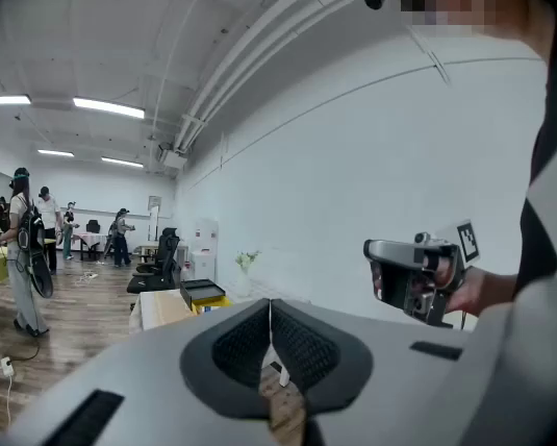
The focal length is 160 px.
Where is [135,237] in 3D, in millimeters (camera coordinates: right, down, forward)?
(-4973, 493, 4251)

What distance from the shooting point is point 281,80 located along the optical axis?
4.689ft

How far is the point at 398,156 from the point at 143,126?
4.702 m

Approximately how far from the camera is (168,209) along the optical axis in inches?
200.08

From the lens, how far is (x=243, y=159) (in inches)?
69.72

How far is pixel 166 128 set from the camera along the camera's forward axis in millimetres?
2761

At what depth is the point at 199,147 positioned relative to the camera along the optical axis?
3.324 meters

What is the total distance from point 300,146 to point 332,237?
2.466ft

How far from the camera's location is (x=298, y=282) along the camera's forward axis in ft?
3.520

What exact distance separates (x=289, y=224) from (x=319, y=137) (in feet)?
2.259

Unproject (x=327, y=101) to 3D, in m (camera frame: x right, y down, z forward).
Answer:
(0.393, -0.932, 1.024)

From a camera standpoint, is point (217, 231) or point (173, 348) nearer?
point (173, 348)

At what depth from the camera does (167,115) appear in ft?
8.164

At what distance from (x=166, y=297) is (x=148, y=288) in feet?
3.348

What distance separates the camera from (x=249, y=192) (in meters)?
1.603

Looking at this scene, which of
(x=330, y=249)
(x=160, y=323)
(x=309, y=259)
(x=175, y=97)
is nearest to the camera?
(x=160, y=323)

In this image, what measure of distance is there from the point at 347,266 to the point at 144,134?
5055 mm

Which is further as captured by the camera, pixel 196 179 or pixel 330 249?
pixel 196 179

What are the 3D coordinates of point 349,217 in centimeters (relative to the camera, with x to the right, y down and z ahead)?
(41.3, -3.4, 88.5)

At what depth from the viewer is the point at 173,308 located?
2.141 ft

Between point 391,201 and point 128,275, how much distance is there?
14.597 ft

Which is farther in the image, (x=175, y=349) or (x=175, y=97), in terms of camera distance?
(x=175, y=97)

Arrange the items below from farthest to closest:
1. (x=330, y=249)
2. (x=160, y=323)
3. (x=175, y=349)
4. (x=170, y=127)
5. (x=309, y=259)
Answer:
(x=170, y=127) → (x=309, y=259) → (x=330, y=249) → (x=160, y=323) → (x=175, y=349)
